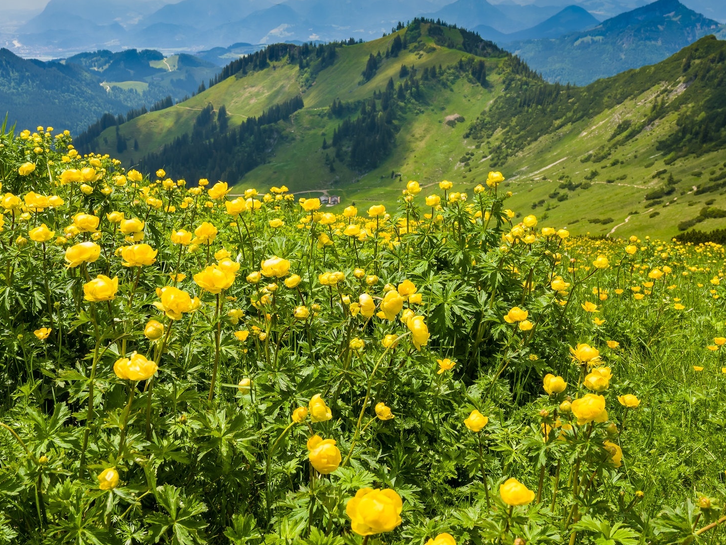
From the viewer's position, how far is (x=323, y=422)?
96.4 inches

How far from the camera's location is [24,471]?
84.8 inches

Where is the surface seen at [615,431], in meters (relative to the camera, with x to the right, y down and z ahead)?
(1.16, 0.73, 2.14)

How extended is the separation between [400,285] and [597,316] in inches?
154

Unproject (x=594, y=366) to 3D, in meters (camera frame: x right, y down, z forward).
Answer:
(1.85, 0.76, 3.74)

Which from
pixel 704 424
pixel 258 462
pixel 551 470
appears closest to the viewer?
pixel 258 462

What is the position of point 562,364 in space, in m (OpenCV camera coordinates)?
(1.99, 0.93, 4.64)

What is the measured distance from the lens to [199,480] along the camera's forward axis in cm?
259

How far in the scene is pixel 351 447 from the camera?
2245 millimetres

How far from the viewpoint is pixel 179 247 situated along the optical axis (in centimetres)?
447

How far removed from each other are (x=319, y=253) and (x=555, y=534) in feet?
13.3

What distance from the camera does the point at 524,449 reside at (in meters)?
2.67

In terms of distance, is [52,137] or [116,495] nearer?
[116,495]

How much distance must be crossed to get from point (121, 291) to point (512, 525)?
312 centimetres

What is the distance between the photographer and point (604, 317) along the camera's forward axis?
6.04m

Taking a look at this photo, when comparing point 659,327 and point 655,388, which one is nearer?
point 655,388

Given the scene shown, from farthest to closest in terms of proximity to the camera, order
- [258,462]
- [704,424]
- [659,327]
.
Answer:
[659,327] → [704,424] → [258,462]

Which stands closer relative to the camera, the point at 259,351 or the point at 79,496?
the point at 79,496

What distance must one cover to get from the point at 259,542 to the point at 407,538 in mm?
777

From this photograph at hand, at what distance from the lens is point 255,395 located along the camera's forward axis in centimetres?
290

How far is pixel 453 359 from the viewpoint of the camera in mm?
4061

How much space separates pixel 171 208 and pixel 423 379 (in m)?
4.17

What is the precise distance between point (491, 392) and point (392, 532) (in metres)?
1.55
